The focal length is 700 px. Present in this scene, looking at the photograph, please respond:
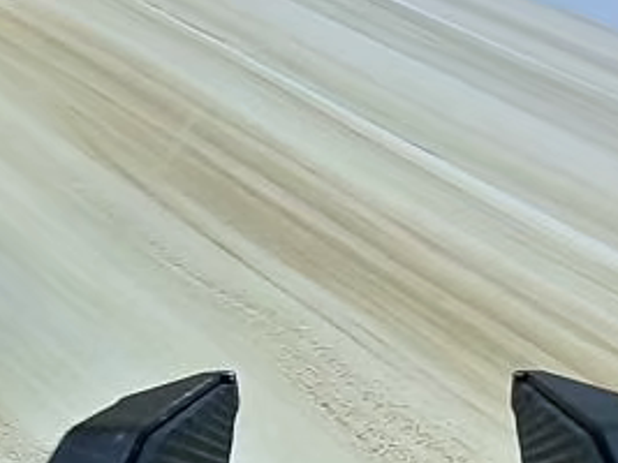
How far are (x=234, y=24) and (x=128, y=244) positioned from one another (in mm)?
284

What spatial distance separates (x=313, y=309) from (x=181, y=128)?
131 mm

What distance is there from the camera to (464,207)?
306mm

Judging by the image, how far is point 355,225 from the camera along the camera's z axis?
272 mm

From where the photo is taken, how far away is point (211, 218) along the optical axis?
0.256 m

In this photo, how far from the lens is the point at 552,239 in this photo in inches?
11.64

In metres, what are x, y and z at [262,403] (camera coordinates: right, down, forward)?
(-0.012, 0.044, 0.176)

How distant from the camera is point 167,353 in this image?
18.8 centimetres

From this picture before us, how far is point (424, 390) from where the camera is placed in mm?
192

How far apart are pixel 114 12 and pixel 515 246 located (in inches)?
11.05

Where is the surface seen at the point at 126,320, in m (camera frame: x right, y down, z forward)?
(-0.050, 0.025, 0.197)

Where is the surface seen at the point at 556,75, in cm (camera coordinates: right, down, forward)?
(20.0, -12.5, 57.5)

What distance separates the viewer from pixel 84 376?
0.175m

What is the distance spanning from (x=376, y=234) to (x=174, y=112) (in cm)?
11.7

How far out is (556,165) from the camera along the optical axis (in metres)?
0.379

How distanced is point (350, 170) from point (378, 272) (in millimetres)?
83

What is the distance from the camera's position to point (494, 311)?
0.235 metres

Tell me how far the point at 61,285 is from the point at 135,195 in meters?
0.060
